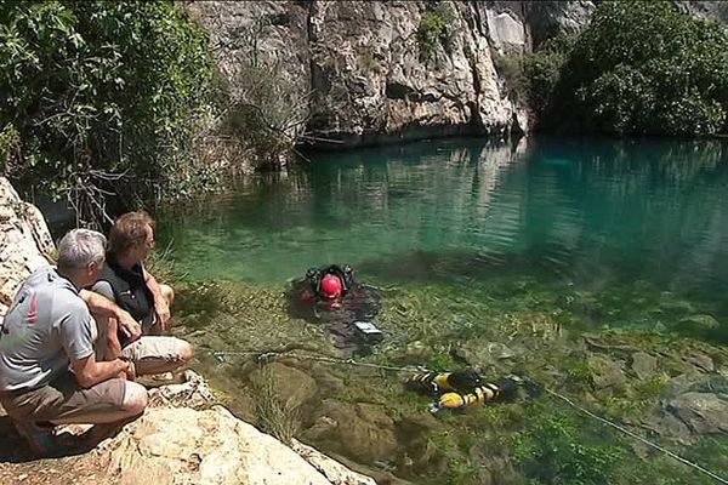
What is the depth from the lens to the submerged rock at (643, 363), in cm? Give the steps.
Edge pixels: (642, 351), (642, 379)
Actual span parallel to the image plane ≈ 31.1 cm
Span in the image = 379 - 351 = 28 px
Focal length ≈ 720 px
Depth = focal length * actual span / span in the image = 720 * 31.1 / 28 = 799.7 cm
